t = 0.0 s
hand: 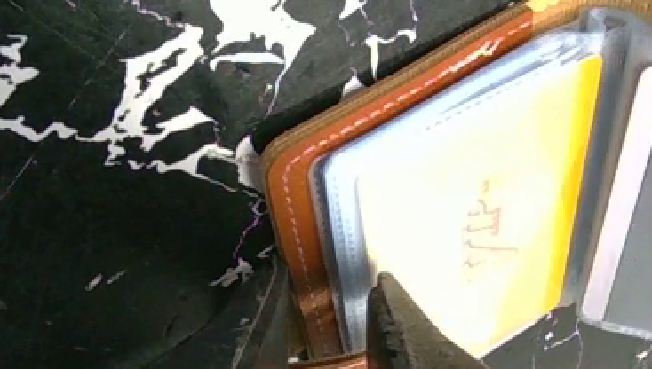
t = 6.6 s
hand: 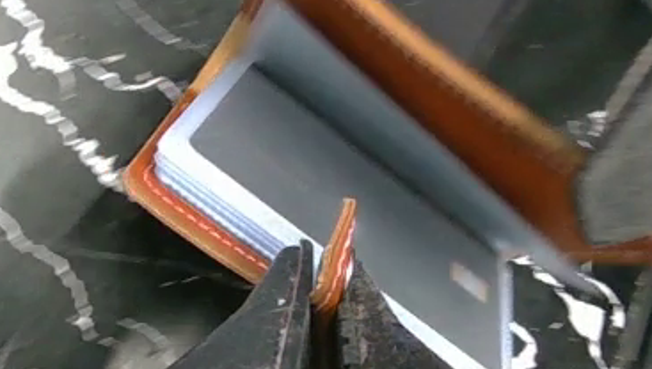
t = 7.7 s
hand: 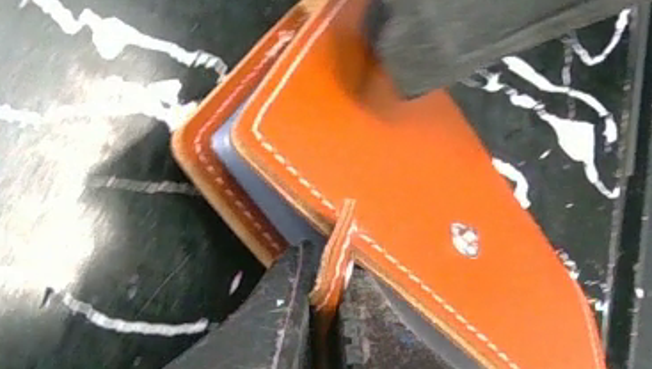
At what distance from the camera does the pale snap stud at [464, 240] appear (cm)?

Around 16.0 centimetres

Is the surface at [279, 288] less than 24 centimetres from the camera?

Yes

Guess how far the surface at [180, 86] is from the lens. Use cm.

Around 16.4 centimetres

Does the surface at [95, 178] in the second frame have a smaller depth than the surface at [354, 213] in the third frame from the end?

No

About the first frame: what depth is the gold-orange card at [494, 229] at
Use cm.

Around 16.5 centimetres

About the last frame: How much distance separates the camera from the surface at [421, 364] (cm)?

Around 9.2 centimetres

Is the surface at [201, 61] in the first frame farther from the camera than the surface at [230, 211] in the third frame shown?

No

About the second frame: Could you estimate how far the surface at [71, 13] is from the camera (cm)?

Around 19.2 centimetres

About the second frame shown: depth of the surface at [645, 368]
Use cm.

Around 30.9 centimetres

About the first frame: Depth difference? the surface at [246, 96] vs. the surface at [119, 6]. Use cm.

Around 2.0 centimetres

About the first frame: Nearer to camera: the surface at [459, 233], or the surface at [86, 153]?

The surface at [86, 153]

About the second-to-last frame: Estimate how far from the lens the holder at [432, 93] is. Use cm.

Around 15.6 centimetres

